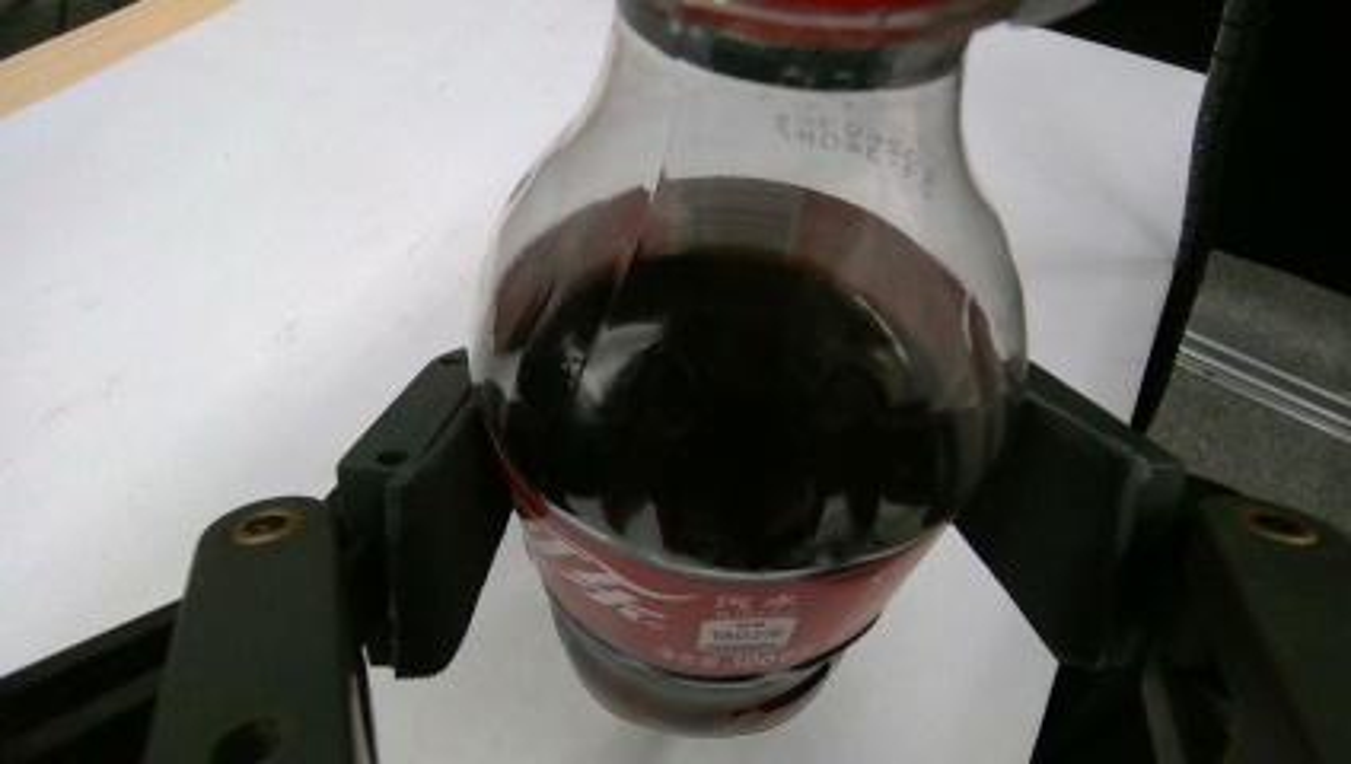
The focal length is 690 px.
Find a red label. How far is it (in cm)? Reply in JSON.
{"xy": [705, 628], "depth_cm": 8.0}
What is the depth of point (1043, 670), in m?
0.19
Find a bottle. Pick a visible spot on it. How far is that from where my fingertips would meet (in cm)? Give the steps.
Where the fingertips would meet: at (734, 428), depth ≈ 11.4 cm
Bottle: at (747, 354), depth ≈ 6.6 cm
Ahead = object depth - fingertip depth = 6.6 - 11.4 = -4.8 cm
Right of the fingertips ≈ -0.3 cm
Down from the fingertips ≈ -1.0 cm
Straight-line distance = √(ahead² + right² + down²) = √((-4.8)² + (-0.3)² + (-1.0)²) = 4.9 cm
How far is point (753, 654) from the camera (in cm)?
8.6
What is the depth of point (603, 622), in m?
0.09
